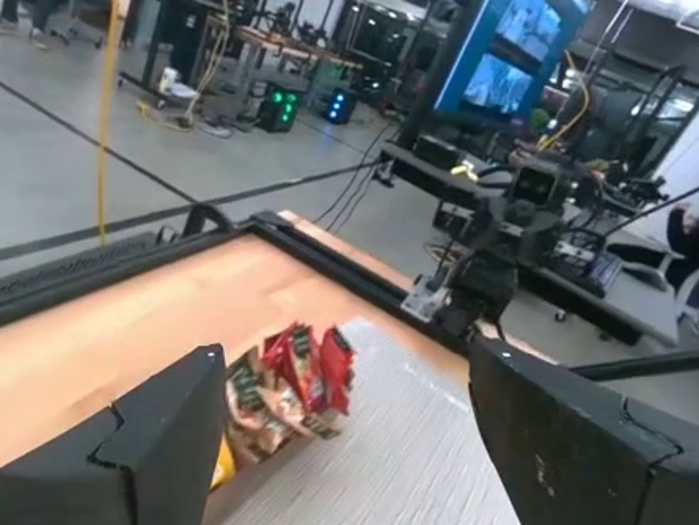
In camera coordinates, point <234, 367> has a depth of 16.4 in.
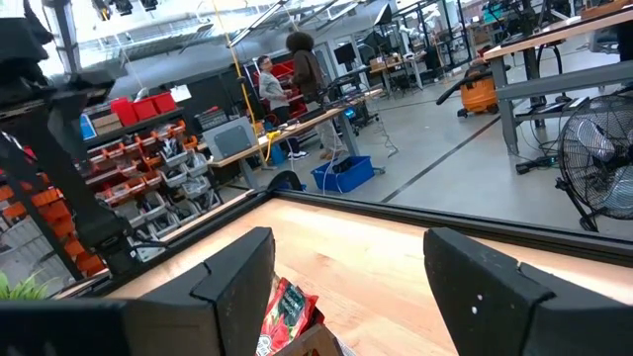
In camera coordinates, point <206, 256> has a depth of 25.7 in.
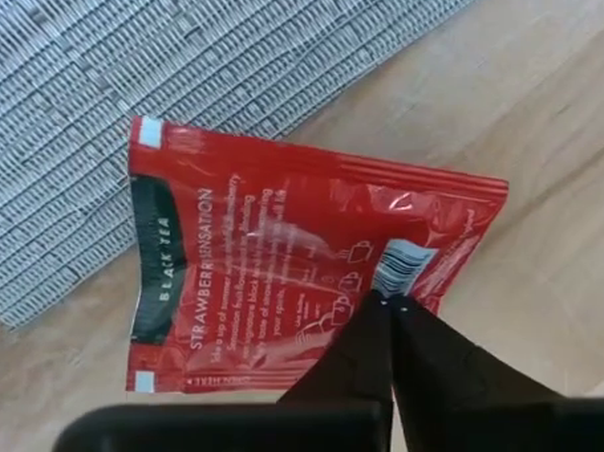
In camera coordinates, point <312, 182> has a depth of 3.4 in.
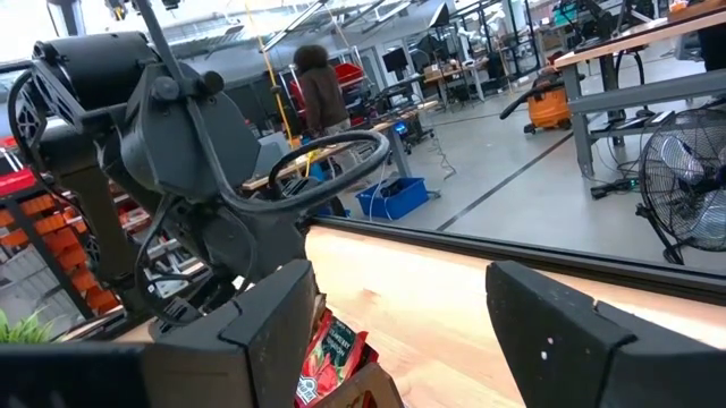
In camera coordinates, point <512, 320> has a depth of 3.5 in.
